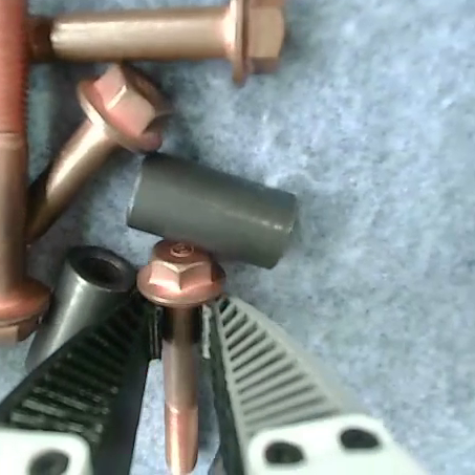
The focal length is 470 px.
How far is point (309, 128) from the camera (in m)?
0.106
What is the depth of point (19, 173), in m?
0.099
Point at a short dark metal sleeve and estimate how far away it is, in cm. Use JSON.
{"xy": [238, 218], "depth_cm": 10.1}
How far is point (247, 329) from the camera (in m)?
0.106
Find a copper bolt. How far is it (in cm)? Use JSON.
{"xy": [180, 278], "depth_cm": 10.4}
